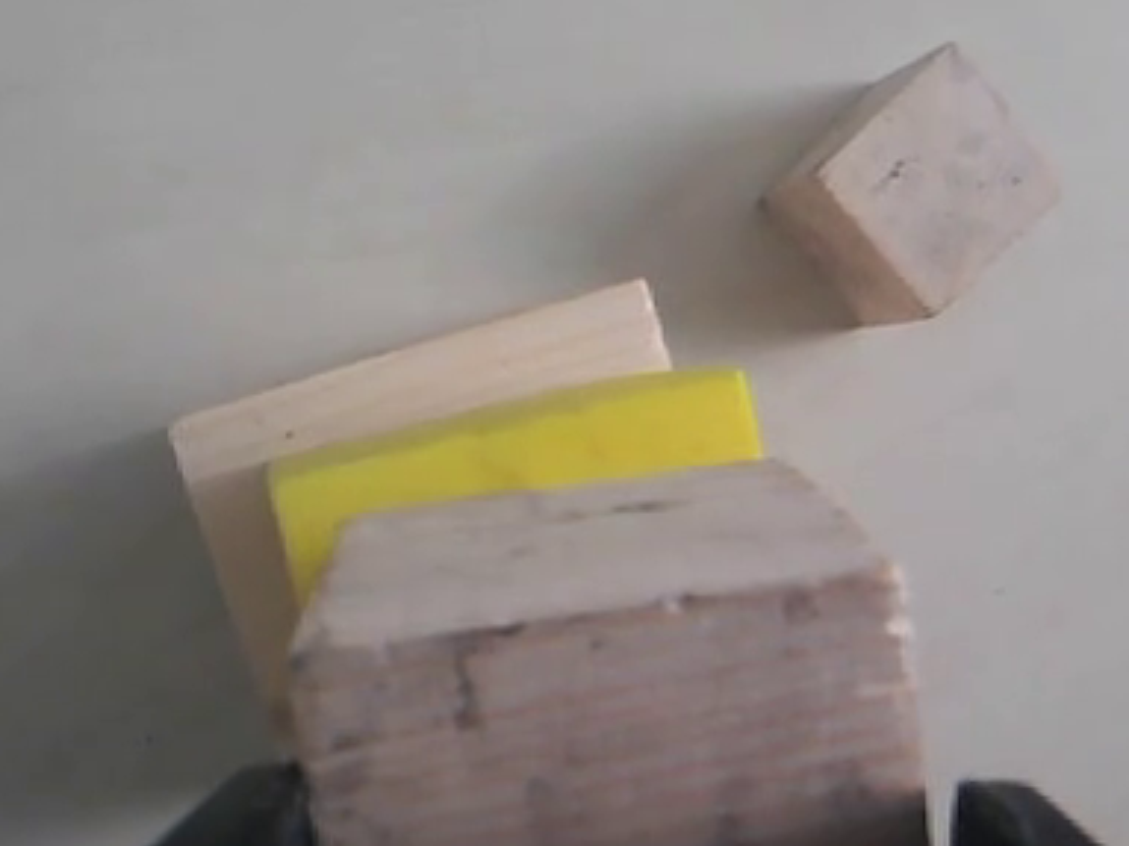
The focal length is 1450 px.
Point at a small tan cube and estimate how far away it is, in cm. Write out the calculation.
Location: (924, 184)
Edges: (827, 269), (1007, 112)
Span in pixels = √((1007 - 827)² + (269 - 112)²) = 239 px
Actual span ≈ 4.8 cm
Depth = focal length × actual span / span in pixels = 1450 × 4.8 / 239 = 29.1 cm
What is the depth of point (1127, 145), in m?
0.343
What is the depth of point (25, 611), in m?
0.294
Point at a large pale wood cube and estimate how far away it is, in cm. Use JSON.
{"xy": [611, 744], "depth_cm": 11.2}
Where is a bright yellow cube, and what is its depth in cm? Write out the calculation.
Location: (617, 428)
Edges: (281, 534), (747, 387)
Span in pixels = √((747 - 281)² + (534 - 387)²) = 489 px
Actual span ≈ 6.0 cm
Depth = focal length × actual span / span in pixels = 1450 × 6.0 / 489 = 17.8 cm
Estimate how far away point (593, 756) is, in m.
0.112
